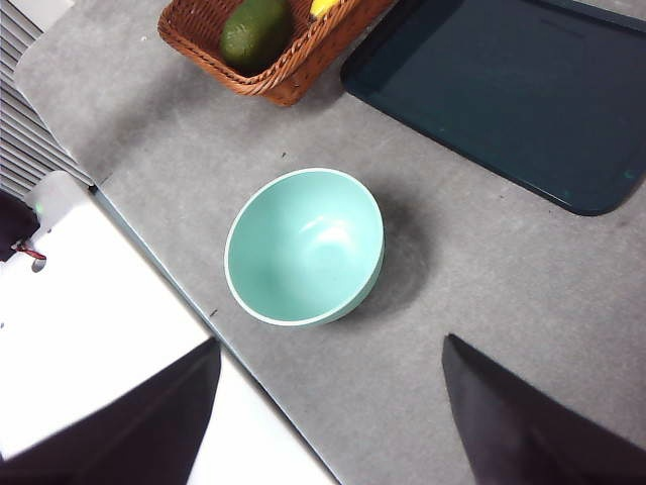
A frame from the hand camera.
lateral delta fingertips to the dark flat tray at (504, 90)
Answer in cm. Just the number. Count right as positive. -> 14.0
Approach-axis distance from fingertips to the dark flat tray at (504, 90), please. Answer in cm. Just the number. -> 28.5
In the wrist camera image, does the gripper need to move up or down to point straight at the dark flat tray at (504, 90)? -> up
